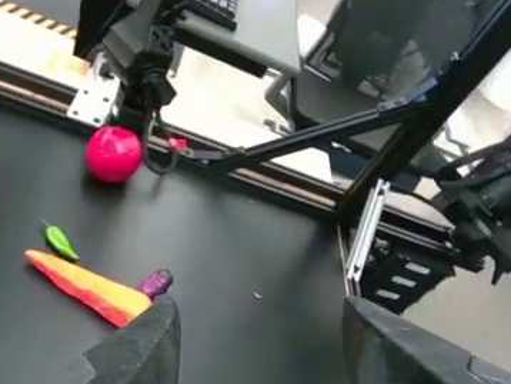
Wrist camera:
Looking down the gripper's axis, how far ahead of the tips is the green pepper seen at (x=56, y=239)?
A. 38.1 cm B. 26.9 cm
A
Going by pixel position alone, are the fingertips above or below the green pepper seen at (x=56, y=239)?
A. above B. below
B
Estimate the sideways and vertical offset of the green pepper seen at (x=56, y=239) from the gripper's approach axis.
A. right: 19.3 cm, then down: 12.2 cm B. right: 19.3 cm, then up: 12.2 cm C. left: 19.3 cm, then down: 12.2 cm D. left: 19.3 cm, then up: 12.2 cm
C
